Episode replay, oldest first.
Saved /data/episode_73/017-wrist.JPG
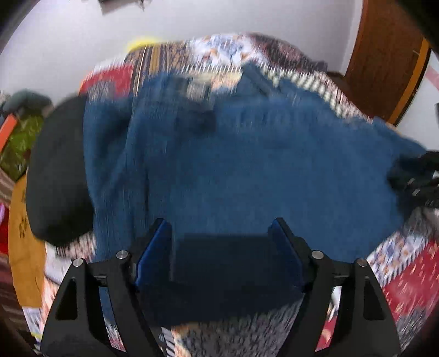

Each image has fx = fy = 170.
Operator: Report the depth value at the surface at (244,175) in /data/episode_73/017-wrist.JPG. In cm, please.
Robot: 15.4 cm.
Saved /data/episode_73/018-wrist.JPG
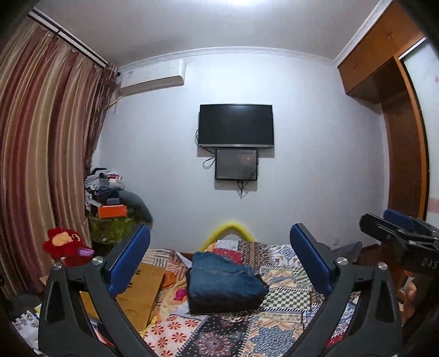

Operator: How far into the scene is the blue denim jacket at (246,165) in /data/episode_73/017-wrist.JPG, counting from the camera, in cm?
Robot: 15.8 cm.
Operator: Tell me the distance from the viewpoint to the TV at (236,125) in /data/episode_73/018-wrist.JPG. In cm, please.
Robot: 151.4 cm.
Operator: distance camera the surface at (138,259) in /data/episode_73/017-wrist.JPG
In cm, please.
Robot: 6.5 cm.
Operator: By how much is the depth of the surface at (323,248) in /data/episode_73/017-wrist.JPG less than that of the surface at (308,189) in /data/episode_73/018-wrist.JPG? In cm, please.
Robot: 139.2 cm.
